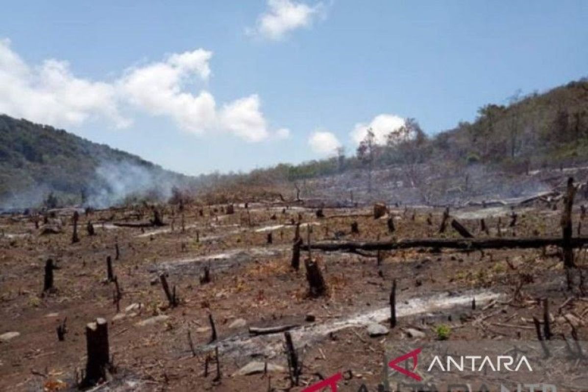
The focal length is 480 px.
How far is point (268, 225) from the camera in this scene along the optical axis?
69.3 ft

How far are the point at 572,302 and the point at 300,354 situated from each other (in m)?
3.98

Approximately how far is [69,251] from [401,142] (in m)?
37.8

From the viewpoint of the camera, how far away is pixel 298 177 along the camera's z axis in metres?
55.0

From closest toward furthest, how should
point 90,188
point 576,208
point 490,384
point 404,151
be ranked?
point 490,384 < point 576,208 < point 404,151 < point 90,188

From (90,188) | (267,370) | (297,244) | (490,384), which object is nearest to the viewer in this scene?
(490,384)

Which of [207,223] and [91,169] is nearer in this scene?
[207,223]

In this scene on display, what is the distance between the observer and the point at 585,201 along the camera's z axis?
930 inches

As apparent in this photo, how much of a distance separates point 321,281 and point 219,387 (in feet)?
12.5

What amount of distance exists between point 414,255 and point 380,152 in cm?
4107

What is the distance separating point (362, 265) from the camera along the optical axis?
39.2 ft

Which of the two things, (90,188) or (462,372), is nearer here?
(462,372)

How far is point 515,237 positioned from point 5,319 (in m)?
11.6

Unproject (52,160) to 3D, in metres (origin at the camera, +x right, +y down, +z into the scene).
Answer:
(-38.10, -5.52, 75.81)

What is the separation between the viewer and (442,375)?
211 inches

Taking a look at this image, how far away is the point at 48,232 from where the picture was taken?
22.1 metres

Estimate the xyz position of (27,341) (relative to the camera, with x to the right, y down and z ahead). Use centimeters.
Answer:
(-495, 270, 893)

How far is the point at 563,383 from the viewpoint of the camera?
4957 mm

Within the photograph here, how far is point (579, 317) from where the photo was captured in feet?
21.0

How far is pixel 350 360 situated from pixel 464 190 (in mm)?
29901

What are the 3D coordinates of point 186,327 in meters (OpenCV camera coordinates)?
(-1.88, 2.30, 8.41)

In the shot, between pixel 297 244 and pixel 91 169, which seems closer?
pixel 297 244

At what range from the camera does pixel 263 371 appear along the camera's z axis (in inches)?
241
